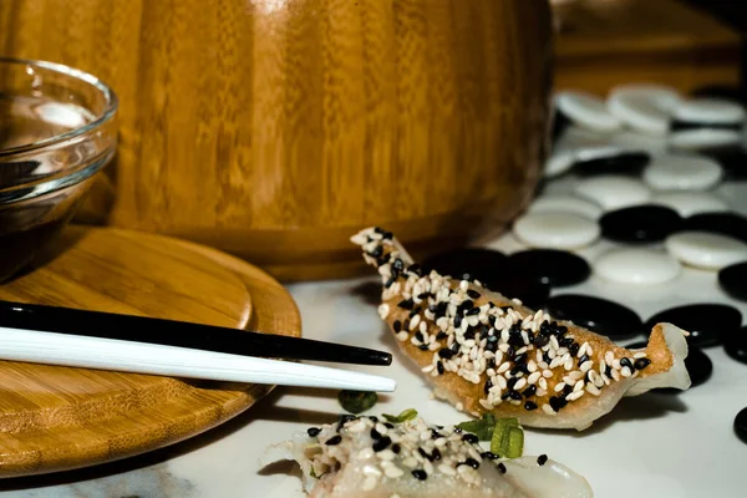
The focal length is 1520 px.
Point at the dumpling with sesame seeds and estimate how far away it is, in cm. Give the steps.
Pixel: (511, 347)
Edge pixels: (354, 240), (687, 387)
Apparent size = √((687 − 354)² + (387 − 240)²) = 364 px
Physical size ≈ 7.8 cm
Depth = focal length × physical size ÷ apparent size = 1520 × 7.8 ÷ 364 = 32.6 cm
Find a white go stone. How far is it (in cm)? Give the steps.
Pixel: (555, 230)
Edge pixels: (513, 228), (599, 232)
Apparent size = √((599 − 513)² + (232 − 228)²) = 86 px
Physical size ≈ 2.3 cm
Depth = focal length × physical size ÷ apparent size = 1520 × 2.3 ÷ 86 = 40.7 cm
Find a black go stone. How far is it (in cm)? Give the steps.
Pixel: (701, 321)
Edge pixels: (649, 319), (741, 324)
Apparent size = √((741 − 649)² + (324 − 319)²) = 92 px
Physical size ≈ 2.2 cm
Depth = focal length × physical size ÷ apparent size = 1520 × 2.2 ÷ 92 = 36.3 cm
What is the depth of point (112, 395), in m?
0.31
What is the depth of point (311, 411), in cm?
33.0
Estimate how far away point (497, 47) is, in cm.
37.6
